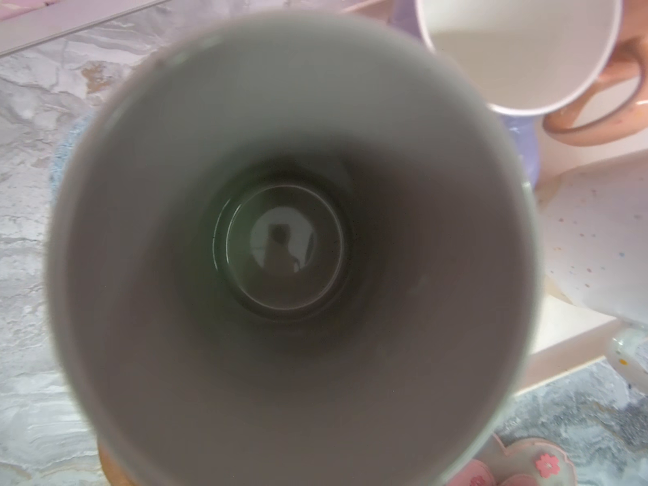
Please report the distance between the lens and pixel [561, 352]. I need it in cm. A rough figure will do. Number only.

22

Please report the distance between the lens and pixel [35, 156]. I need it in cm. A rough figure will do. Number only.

17

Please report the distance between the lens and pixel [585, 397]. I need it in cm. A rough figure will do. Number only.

23

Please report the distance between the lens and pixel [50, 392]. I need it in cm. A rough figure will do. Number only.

17

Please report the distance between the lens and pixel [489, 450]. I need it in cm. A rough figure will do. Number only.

22

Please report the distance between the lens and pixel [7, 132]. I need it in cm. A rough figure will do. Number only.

16

